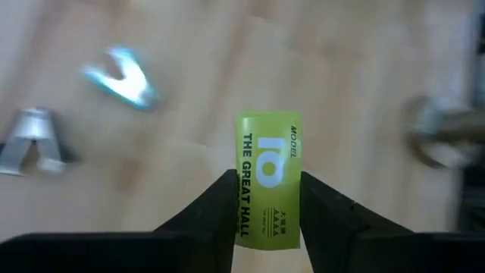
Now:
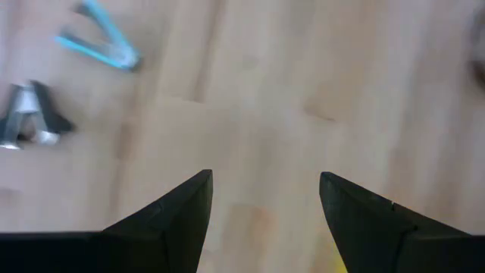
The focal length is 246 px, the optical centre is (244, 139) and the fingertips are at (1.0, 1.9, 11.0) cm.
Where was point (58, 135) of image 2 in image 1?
[64, 164]
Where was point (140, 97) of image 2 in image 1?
[151, 136]
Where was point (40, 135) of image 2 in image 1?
[45, 163]
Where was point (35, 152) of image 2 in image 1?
[34, 180]
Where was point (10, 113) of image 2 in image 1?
[9, 138]
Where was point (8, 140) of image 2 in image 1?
[7, 166]
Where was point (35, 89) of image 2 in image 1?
[46, 117]
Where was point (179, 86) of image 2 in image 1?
[190, 130]
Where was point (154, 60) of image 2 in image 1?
[170, 102]
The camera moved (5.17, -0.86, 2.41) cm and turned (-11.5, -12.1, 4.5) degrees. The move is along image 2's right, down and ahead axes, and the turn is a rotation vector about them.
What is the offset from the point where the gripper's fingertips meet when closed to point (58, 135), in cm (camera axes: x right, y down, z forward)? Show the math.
Match in image 1: (64, 164)
Lens distortion: small
With the camera's turn undone = (64, 164) rotated by (11.5, 12.1, -4.5) degrees = (135, 125)
Shift in x = 135 − 58 = 77 px
Pixels from centre = 135 − 244 = -109 px
Depth = (focal length × move right − pixels from centre × move ahead) / shift = (246 × 5.17 − (-109) × 2.41) / 77 = (1271.82 − (-262.69)) / 77 = 1534.51 / 77 = 19.9 cm
Right of the camera ≈ -15.2 cm
Down from the camera ≈ -0.3 cm
Offset = (right, down, depth) − fingertips = (-15.2, -0.3, 19.9) − (1.0, 1.9, 11.0) = (-16.2, -2.2, 8.9) cm
If I closed now, would that point be between the fingertips? no
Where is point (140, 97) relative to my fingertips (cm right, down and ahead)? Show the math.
Match in image 1: (151, 136)
Lens distortion: small
With the camera's turn undone = (151, 136) rotated by (11.5, 12.1, -4.5) degrees = (204, 92)
Shift in x = 204 − 140 = 64 px
Pixels from centre = 204 − 244 = -40 px
Depth = (focal length × move right − pixels from centre × move ahead) / shift = (246 × 5.17 − (-40) × 2.41) / 64 = (1271.82 − (-96.4)) / 64 = 1368.22 / 64 = 21.4 cm
Right of the camera = (x − centre x) × depth / focal length = (140 − 244) × 21.4 / 246 = -9.0 cm
Down from the camera = (y − centre y) × depth / focal length = (97 − 139) × 21.4 / 246 = -3.7 cm
Offset = (right, down, depth) − fingertips = (-9.0, -3.7, 21.4) − (1.0, 1.9, 11.0) = (-10.0, -5.6, 10.4) cm
If I closed now, would that point be between the fingertips? no
